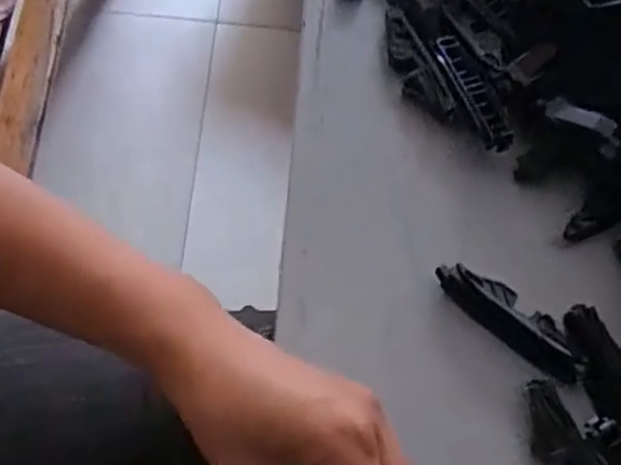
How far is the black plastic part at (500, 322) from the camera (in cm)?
34.8
